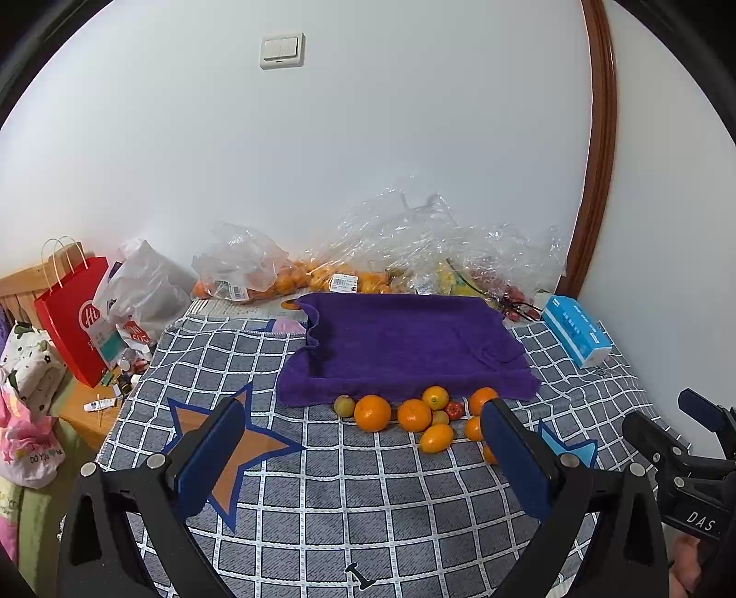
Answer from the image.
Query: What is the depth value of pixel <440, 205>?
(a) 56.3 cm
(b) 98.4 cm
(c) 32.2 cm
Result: a
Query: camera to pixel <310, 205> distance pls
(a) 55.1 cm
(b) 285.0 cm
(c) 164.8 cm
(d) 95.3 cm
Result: a
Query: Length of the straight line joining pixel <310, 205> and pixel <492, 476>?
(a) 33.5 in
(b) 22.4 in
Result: b
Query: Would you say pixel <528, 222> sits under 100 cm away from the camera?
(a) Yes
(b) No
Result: a
